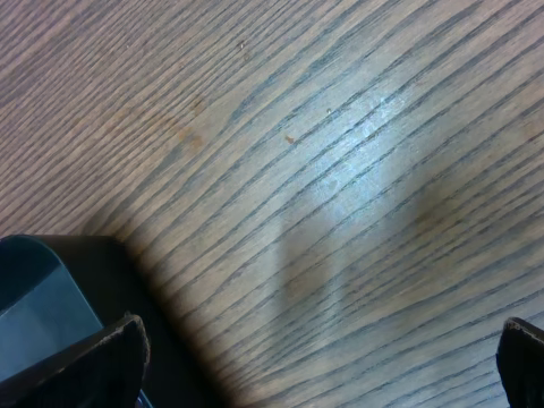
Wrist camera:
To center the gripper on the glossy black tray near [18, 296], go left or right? left
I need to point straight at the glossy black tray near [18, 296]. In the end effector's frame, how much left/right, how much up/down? left 0.171 m, down 0.062 m
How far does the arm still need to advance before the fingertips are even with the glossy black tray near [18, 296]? 0.092 m
